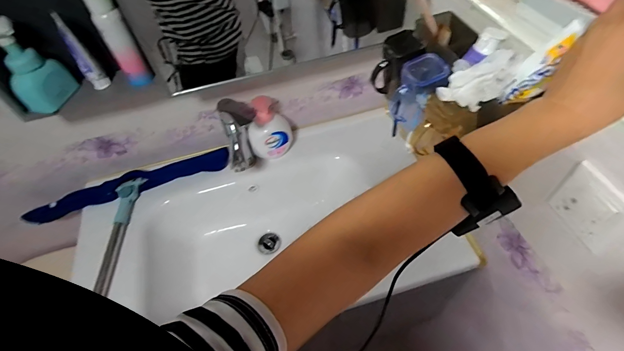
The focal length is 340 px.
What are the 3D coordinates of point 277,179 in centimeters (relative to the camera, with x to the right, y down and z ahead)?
(-8.8, 0.9, 86.1)

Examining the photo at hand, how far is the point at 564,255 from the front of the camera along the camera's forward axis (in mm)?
465

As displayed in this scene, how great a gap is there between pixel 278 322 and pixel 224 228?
646 mm

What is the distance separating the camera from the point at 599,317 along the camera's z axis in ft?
1.44

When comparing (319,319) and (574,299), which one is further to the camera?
(574,299)

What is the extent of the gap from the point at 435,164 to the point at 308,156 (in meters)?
0.57

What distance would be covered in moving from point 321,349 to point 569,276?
67.9 cm

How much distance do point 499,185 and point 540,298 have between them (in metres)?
0.37

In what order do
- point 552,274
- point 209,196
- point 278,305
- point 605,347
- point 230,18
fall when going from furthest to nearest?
point 230,18
point 209,196
point 552,274
point 605,347
point 278,305

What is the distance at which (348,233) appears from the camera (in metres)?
0.29

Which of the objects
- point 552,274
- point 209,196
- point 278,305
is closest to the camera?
point 278,305

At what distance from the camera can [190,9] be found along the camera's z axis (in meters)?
1.00

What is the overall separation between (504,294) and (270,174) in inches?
22.47

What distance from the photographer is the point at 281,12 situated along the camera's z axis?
1834 mm

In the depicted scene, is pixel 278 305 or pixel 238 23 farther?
pixel 238 23

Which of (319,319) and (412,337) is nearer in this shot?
(319,319)

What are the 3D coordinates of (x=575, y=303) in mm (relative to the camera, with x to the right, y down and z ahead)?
(368, 180, 470)

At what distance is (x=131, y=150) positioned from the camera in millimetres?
794

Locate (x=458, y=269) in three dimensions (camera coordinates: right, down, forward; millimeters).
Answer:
(277, 179, 636)

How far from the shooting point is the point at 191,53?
1.06 metres

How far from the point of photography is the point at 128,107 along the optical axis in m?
0.69

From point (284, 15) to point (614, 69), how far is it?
1.83m

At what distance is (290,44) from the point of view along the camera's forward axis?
6.581 feet
